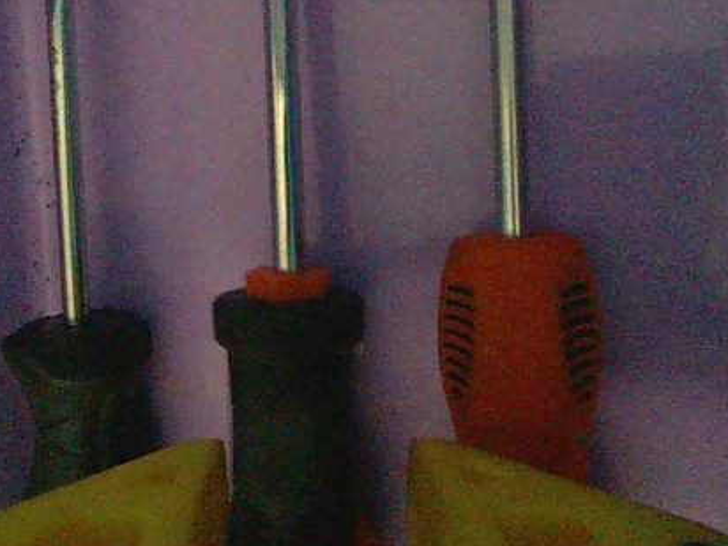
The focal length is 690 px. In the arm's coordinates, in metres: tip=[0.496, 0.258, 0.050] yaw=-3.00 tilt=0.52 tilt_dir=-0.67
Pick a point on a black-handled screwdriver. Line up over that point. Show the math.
Black-handled screwdriver: at (288, 389)
Going straight down, the gripper lands at: (335, 452)
Offset right in the image ≈ -0.007 m
Offset up in the image ≈ 0.009 m
Image right, in the arm's axes = (cos(yaw), sin(yaw)) = (cos(-3.00), sin(-3.00)) = (-0.990, -0.141)
Image up, in the arm's axes = (-sin(yaw), cos(yaw)) = (0.141, -0.990)
Move = offset right × image right + offset up × image up = -0.007 × (-0.990, -0.141) + 0.009 × (0.141, -0.990) = (0.008, -0.008) m
Goal = tip + move = (0.496, 0.258) + (0.008, -0.008) = (0.504, 0.250) m
Distance to move = √(0.008² + (-0.008)²) = 0.011 m
Lined up already (within 0.02 m)? 0.011 < 0.02, so yes
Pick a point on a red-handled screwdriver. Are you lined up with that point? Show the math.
Red-handled screwdriver: at (516, 336)
Going straight down, the gripper lands at: (335, 452)
Offset right in the image ≈ 0.024 m
Offset up in the image ≈ 0.018 m
Image right, in the arm's axes = (cos(yaw), sin(yaw)) = (cos(-3.00), sin(-3.00)) = (-0.990, -0.141)
Image up, in the arm's axes = (-sin(yaw), cos(yaw)) = (0.141, -0.990)
Move = offset right × image right + offset up × image up = 0.024 × (-0.990, -0.141) + 0.018 × (0.141, -0.990) = (-0.021, -0.021) m
Goal = tip + move = (0.496, 0.258) + (-0.021, -0.021) = (0.475, 0.237) m
Distance to move = √((-0.021)² + (-0.021)²) = 0.030 m
Lined up (within 0.02 m)? 0.030 ≥ 0.02, so no
